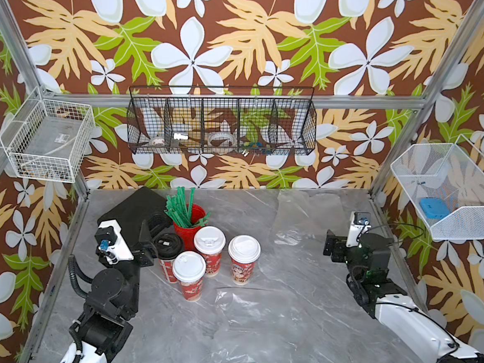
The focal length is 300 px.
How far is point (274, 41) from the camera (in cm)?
82.7
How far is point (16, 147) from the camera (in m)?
0.79
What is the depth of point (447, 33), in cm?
81.7
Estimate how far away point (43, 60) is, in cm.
87.4
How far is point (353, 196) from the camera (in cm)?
121.7
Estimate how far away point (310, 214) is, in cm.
110.0
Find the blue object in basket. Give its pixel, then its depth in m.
(433, 208), 0.818 m
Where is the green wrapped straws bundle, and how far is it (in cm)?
(181, 212), 97.0 cm
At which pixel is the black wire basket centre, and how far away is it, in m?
(244, 119), 0.974 m
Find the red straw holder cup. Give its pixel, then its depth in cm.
(197, 212), 98.1 cm
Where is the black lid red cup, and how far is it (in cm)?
(166, 246), 84.9 cm
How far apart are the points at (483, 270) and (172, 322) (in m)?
0.82
